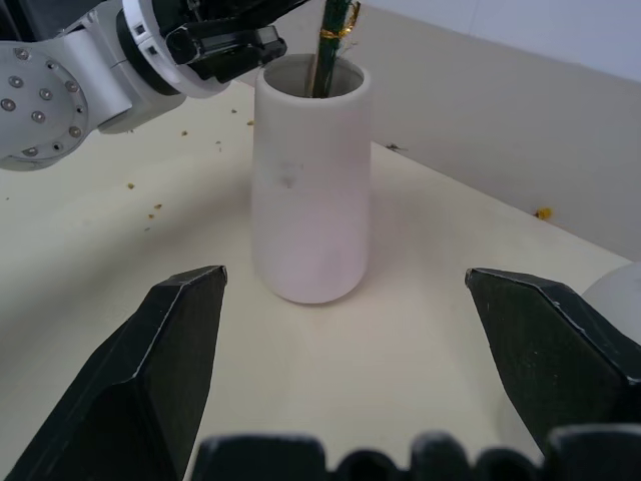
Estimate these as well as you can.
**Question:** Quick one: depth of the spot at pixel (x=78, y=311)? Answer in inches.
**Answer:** 9.9

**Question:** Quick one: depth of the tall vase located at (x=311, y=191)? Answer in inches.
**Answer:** 8.1

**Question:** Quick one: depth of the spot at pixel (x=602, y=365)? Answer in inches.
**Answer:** 2.4

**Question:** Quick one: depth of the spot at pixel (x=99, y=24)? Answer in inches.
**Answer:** 7.6

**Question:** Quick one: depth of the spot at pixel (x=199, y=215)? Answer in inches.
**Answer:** 12.6

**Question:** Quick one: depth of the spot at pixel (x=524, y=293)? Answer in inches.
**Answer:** 3.1

